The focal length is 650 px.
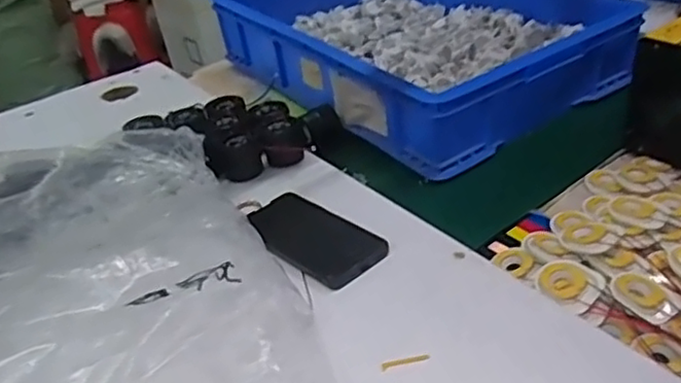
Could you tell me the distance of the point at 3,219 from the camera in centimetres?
65.6

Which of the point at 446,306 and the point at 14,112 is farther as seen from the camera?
the point at 14,112

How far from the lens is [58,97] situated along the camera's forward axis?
115.1 cm

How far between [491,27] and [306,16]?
0.353 m

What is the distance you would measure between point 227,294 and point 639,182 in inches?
18.51

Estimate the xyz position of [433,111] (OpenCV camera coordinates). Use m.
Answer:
(0.110, -0.093, 0.770)

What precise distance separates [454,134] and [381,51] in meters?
0.373

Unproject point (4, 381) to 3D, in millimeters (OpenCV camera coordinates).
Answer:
(-222, 127, 443)

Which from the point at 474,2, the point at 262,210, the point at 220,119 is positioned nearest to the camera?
the point at 262,210

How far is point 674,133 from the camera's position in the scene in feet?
2.354

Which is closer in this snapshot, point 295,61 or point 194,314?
point 194,314

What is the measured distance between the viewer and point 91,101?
1129 millimetres

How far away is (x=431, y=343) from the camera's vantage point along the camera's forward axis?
20.95 inches

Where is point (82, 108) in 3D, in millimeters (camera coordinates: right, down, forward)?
(-417, -132, 1113)

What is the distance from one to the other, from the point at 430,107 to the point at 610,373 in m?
0.390

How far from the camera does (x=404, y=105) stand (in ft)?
2.676

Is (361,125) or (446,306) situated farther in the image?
(361,125)

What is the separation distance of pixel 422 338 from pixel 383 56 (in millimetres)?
671

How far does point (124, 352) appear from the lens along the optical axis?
449mm

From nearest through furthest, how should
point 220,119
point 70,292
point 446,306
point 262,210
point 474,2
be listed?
point 70,292 < point 446,306 < point 262,210 < point 220,119 < point 474,2

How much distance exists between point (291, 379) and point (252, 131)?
0.413m

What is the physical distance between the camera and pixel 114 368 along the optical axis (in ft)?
1.441

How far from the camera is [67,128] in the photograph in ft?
3.480
